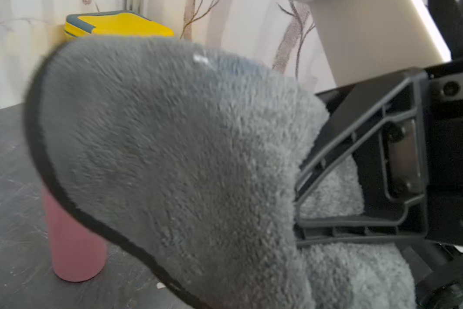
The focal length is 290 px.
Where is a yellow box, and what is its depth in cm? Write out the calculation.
Position in the image: (116, 22)
Opposite edges: (64, 25), (157, 23)
Size in pixels = sqrt((157 - 64)^2 + (25 - 23)^2) = 93 px
True size: about 21.9 cm
Depth = focal length * true size / size in pixels = 290 * 21.9 / 93 = 68.3 cm
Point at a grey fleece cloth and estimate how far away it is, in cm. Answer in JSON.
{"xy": [171, 135], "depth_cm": 8.9}
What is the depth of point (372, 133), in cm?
10.9
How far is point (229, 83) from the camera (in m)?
0.088
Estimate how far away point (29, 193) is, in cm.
44.4
